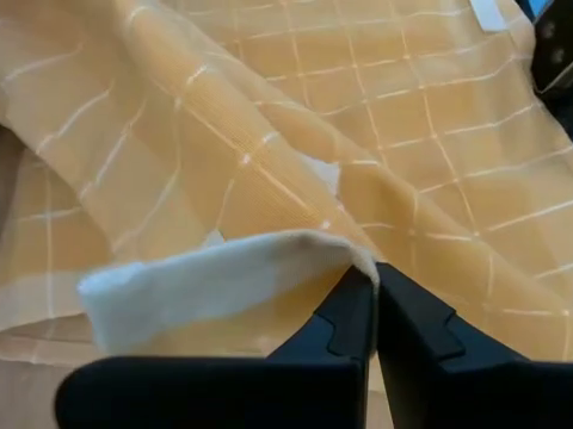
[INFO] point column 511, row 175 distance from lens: 21 cm
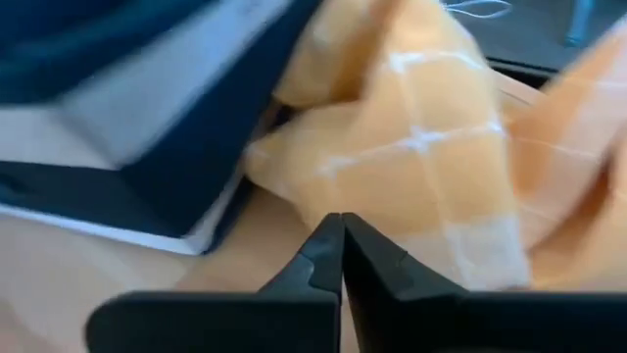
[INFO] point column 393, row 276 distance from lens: 6 cm
